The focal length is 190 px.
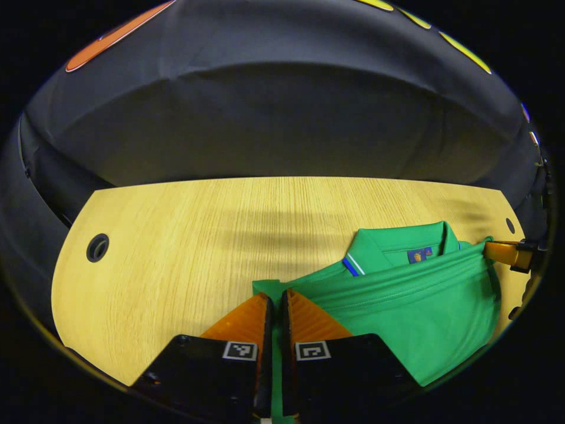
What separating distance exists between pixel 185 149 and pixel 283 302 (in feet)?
0.767

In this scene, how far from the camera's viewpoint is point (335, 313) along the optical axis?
0.500ft

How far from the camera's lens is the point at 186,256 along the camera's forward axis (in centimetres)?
20.2

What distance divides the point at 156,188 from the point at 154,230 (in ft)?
0.322

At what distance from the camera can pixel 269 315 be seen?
0.337 feet

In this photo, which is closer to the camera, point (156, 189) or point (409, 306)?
point (409, 306)

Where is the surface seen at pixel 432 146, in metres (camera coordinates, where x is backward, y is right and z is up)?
(-0.206, 0.232, 0.116)

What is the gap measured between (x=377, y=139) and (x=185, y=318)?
13.13 inches

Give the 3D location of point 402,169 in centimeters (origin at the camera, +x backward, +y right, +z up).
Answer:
(-26.0, 19.9, 8.0)

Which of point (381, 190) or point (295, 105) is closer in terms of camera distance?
point (295, 105)

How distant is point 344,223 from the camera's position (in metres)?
0.238

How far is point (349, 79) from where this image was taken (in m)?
0.137

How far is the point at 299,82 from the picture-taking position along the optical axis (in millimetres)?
145

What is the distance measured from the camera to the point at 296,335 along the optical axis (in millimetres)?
79

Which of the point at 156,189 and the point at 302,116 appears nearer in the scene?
the point at 302,116

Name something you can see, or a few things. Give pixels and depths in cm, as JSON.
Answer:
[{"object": "counter", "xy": [170, 247], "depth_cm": 20.8}, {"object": "shirt", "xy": [412, 312], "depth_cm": 14.1}]

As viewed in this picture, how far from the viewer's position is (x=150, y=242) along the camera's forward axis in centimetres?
21.0

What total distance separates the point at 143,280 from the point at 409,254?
327mm
